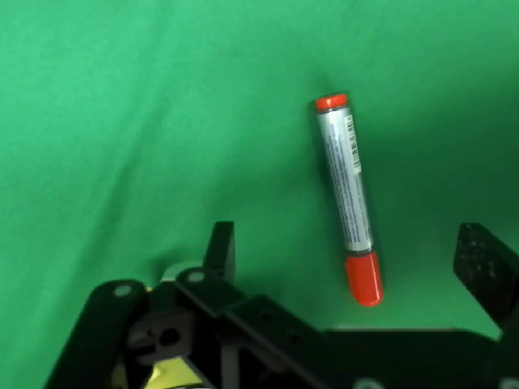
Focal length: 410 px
how wide the marker at (x=334, y=115) is?
Answer: 1.5 centimetres.
Along the viewing direction, how far away is the marker at (x=334, y=115)?
Answer: 21.5 centimetres.
The marker at (x=334, y=115): how long?
Answer: 12.8 centimetres.
